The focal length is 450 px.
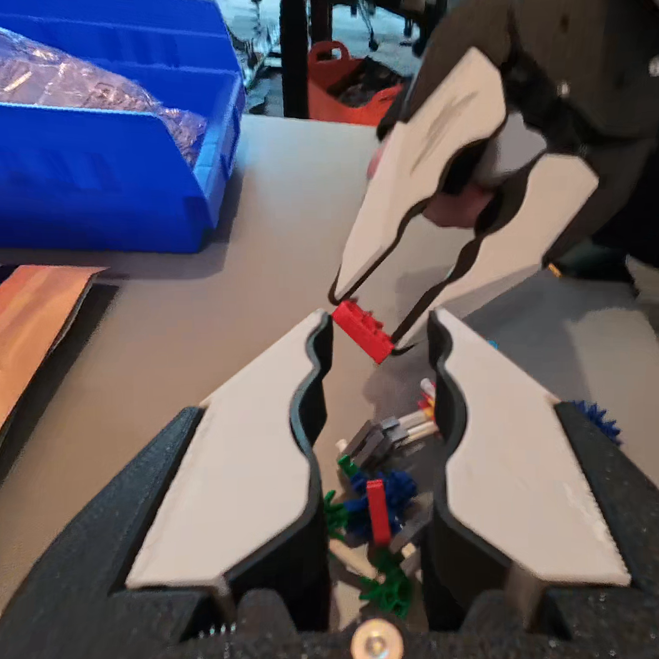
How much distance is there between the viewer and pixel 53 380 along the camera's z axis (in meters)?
0.269

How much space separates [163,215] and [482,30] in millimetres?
225

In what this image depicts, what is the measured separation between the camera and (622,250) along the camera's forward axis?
1.055ft

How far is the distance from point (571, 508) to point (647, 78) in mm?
181

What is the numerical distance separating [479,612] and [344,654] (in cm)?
1.8

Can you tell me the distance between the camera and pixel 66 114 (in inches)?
10.30

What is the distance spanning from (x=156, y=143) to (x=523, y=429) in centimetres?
26.2

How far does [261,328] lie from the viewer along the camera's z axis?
0.299 metres

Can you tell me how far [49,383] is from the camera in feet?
0.880

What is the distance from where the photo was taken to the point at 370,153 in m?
0.461

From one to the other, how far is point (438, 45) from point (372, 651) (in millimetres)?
179

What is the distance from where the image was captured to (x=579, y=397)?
0.264 metres

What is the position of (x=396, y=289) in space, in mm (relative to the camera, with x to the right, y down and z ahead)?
(51, -28, 327)

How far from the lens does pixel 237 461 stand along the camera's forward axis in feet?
0.268

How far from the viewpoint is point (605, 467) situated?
0.072 meters

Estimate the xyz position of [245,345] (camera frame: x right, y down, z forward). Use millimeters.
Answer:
(-50, 12, 289)

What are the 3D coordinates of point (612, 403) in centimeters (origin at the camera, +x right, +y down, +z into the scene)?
(18.1, 4.8, 26.1)

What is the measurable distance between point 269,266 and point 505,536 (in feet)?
0.968
